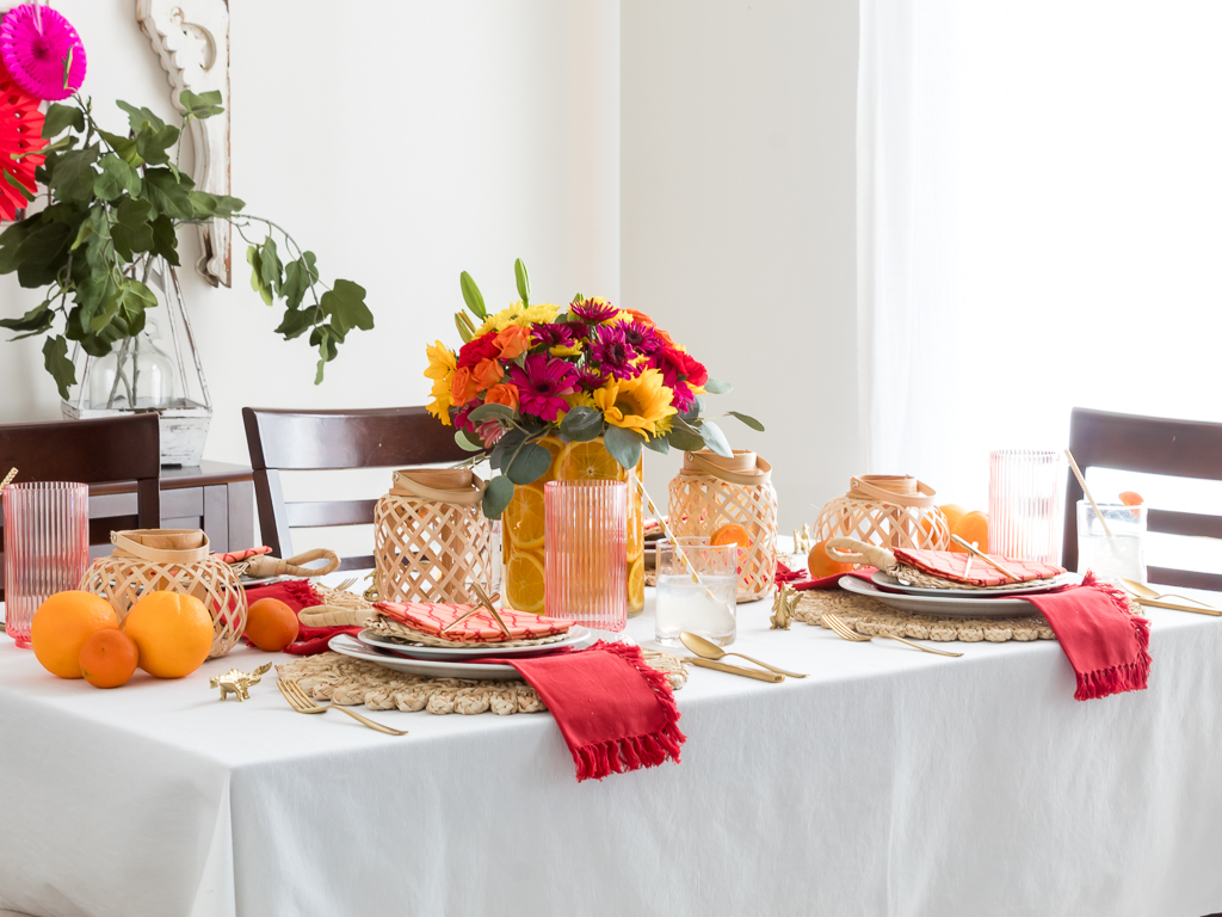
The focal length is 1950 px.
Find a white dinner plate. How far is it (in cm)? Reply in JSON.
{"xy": [474, 651], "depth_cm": 191.4}
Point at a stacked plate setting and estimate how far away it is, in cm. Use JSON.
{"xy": [456, 654], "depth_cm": 191.1}
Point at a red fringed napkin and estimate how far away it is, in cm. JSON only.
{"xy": [608, 707], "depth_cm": 184.1}
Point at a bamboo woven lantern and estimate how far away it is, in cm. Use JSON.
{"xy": [170, 574], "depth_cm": 205.6}
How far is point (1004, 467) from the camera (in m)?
2.540
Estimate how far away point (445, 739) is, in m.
1.758
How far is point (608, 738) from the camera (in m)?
1.827
